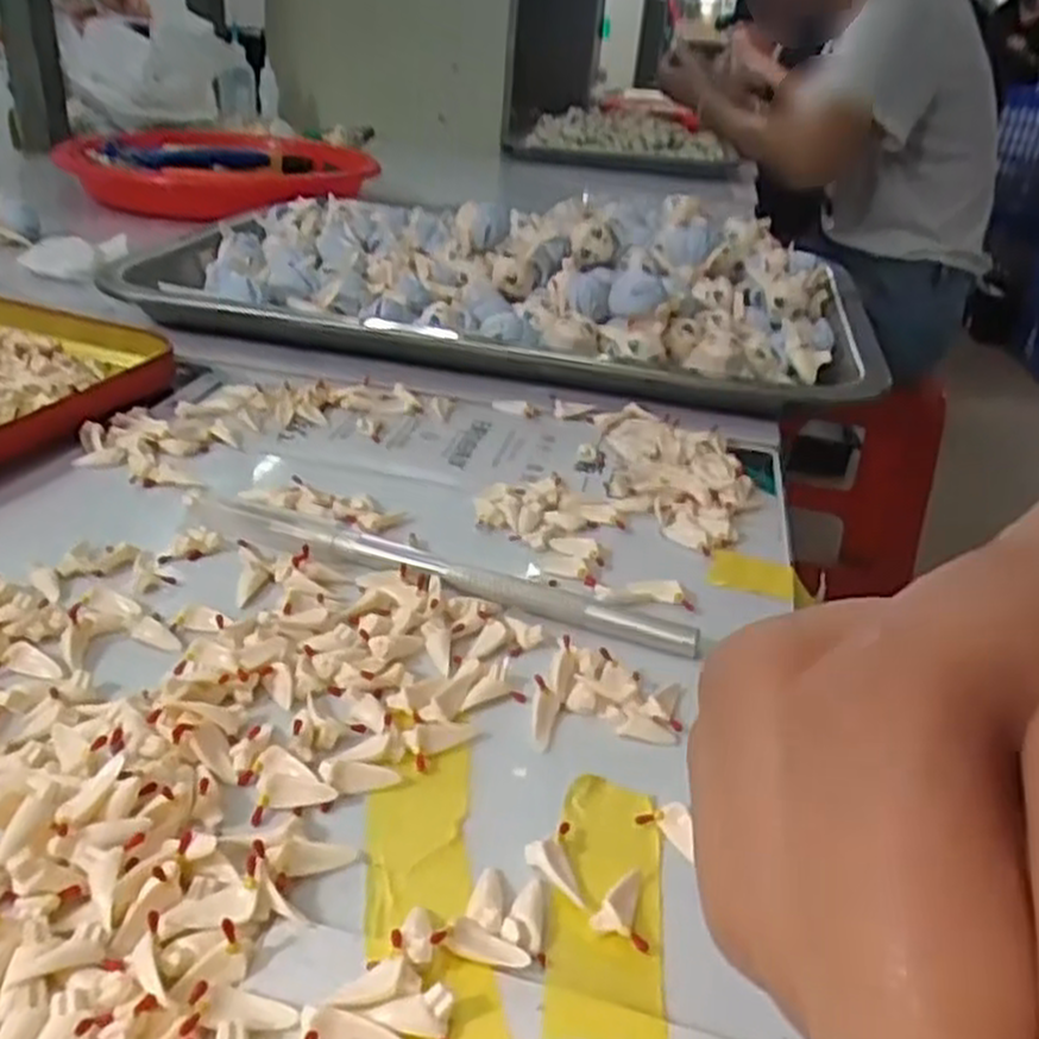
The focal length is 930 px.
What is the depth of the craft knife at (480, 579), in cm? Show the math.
Opposite edges: (192, 503), (704, 647)
Physical size across the line of sight: about 14.6 cm
Apparent size = sqrt((704 - 192)^2 + (647 - 503)^2) = 532 px
Distance = focal length * physical size / apparent size = 930 * 14.6 / 532 = 25.5 cm
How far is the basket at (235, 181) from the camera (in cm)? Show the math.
Opposite edges: (53, 162), (379, 164)
Physical size across the line of sight: about 23.6 cm
Apparent size = sqrt((379 - 53)^2 + (164 - 162)^2) = 326 px
Distance = focal length * physical size / apparent size = 930 * 23.6 / 326 = 67.3 cm
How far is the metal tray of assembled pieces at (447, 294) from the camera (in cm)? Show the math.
Opposite edges: (102, 269), (888, 389)
Physical size across the line of sight: about 40.8 cm
Apparent size = sqrt((888 - 102)^2 + (389 - 269)^2) = 795 px
Distance = focal length * physical size / apparent size = 930 * 40.8 / 795 = 47.7 cm
